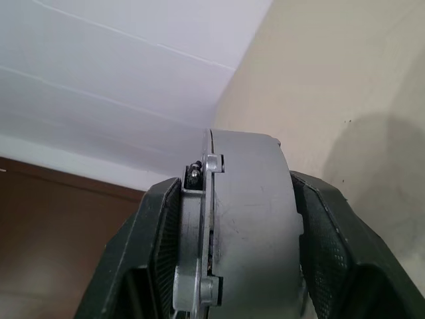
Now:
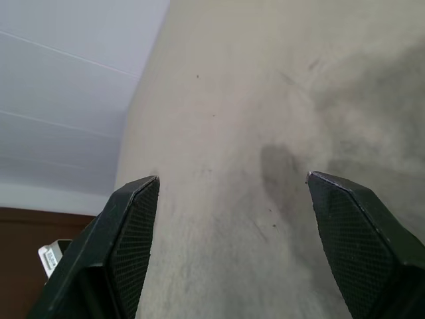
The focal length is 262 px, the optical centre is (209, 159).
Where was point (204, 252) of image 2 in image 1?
hidden
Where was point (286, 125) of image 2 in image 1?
out of view
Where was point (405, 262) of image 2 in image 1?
on the gripper
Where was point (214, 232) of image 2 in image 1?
hidden
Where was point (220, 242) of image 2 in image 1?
hidden
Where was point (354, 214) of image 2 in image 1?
on the gripper
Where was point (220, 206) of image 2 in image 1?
hidden
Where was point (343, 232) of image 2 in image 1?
on the gripper
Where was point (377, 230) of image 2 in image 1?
on the gripper
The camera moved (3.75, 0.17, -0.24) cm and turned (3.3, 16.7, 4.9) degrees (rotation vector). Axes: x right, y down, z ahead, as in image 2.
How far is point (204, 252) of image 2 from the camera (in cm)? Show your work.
Same point in image 1: hidden, so can't triangulate
Depth by eye: about 21.7 cm
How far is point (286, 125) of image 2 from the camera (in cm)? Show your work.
Same point in image 1: out of view, so can't triangulate
Depth by eye: about 15.8 cm
